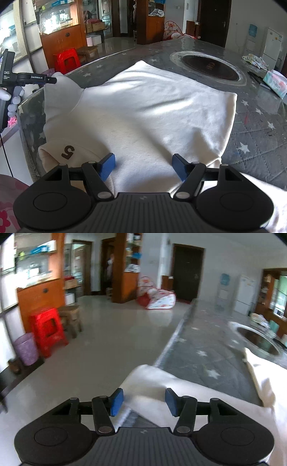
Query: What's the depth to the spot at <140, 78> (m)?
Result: 0.302m
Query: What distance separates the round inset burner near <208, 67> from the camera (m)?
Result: 0.407m
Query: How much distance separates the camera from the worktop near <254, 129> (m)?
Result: 0.201m
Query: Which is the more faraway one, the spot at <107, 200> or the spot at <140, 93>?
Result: the spot at <140, 93>
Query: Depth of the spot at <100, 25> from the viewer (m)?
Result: 2.958m
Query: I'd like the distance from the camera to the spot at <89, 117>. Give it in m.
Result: 0.207m
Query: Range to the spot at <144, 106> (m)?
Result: 0.232m
